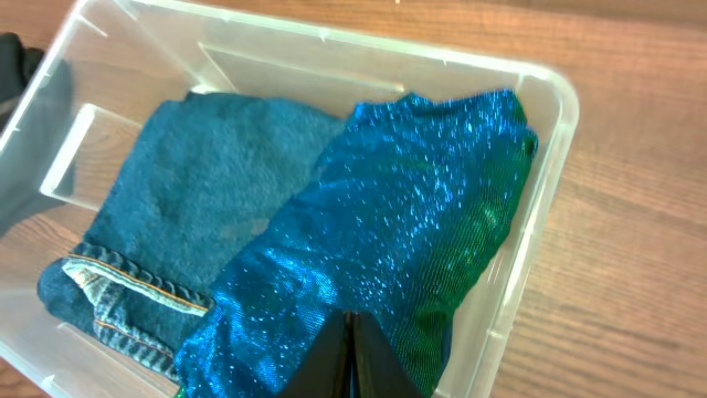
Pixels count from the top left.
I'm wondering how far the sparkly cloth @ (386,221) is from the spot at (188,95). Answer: 27.6 cm
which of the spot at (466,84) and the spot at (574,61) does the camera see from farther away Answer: the spot at (574,61)
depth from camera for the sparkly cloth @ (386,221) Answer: 18.5 cm
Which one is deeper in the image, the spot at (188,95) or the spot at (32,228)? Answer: the spot at (32,228)
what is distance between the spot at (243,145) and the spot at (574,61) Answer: 30.8 cm
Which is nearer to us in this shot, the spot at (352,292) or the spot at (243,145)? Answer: the spot at (352,292)
